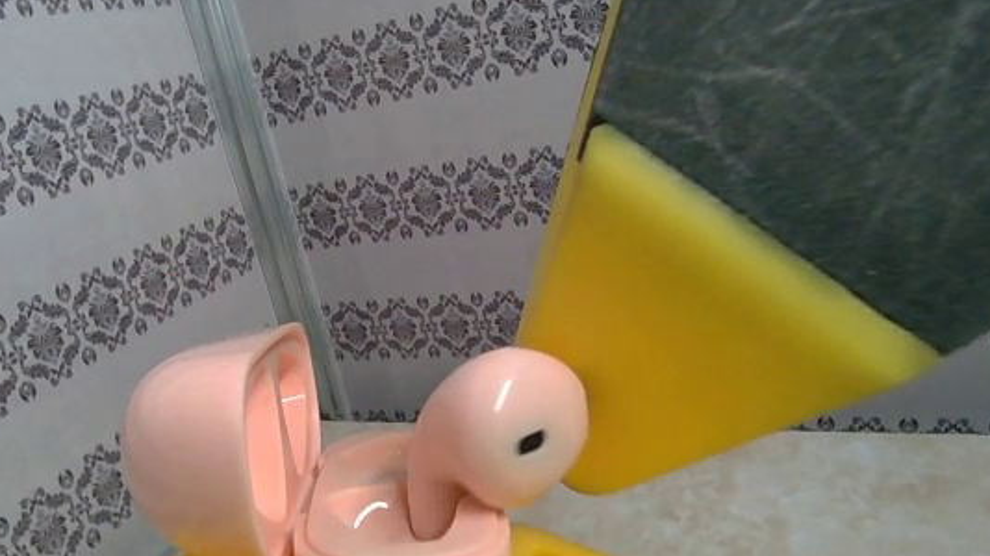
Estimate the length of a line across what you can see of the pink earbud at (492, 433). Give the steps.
True size ~ 1.9 cm
Endpoints: (407, 465), (585, 399)
Size in the image = sqrt((585 - 407)**2 + (465 - 399)**2) = 190 px
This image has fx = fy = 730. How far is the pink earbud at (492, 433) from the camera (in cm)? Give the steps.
Distance from the camera = focal length * true size / size in the image = 730 * 1.9 / 190 = 7.3 cm
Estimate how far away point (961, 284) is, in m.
0.060
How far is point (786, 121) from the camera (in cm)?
6.3
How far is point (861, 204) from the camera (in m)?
0.062
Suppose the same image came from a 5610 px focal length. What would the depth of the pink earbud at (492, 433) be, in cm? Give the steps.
Distance from the camera = focal length * true size / size in the image = 5610 * 1.9 / 190 = 56.1 cm
